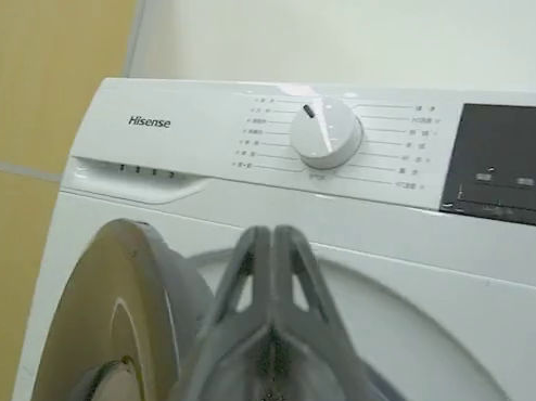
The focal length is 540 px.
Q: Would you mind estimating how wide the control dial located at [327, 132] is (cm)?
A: Approximately 6.2cm.
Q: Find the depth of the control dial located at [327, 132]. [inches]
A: I'd estimate 17.5in.
